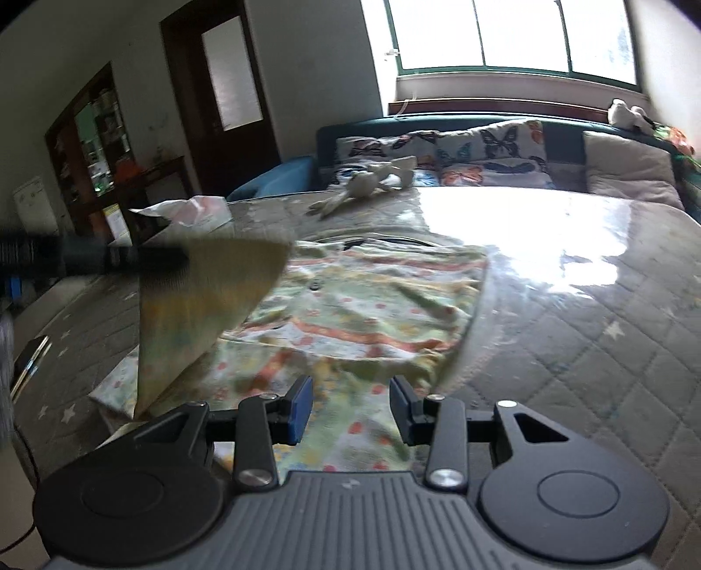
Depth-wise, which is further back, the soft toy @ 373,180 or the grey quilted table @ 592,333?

soft toy

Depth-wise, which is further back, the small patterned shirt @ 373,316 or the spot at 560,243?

spot at 560,243

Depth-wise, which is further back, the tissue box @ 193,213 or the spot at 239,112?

spot at 239,112

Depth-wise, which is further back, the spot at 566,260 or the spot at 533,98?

spot at 533,98

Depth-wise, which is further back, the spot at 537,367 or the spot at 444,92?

spot at 444,92

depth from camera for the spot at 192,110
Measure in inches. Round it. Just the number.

84

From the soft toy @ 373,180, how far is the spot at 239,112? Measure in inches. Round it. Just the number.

95

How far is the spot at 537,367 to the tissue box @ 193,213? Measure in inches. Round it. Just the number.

23

